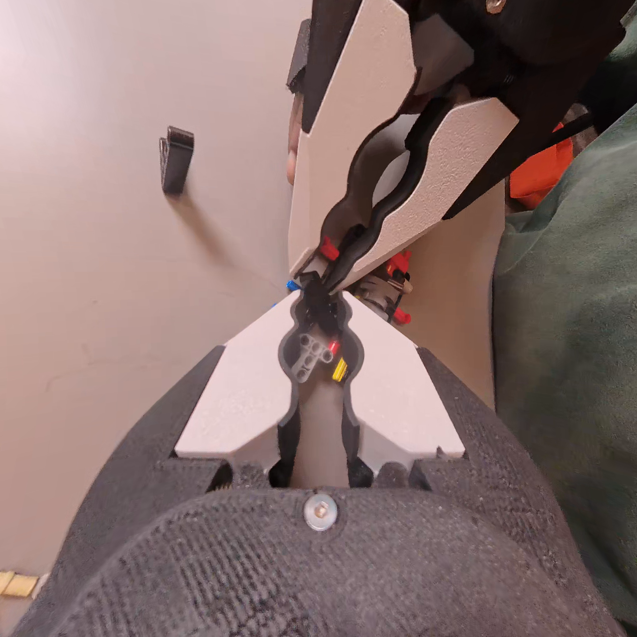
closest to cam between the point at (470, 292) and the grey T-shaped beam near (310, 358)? The grey T-shaped beam near (310, 358).
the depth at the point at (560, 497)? Approx. 22.1 cm.
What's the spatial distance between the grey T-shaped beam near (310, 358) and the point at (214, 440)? Approx. 9.2 cm.
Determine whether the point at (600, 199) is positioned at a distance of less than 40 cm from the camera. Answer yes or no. Yes.
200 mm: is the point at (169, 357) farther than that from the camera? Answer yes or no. No.
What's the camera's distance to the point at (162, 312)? Approx. 12.6 cm.
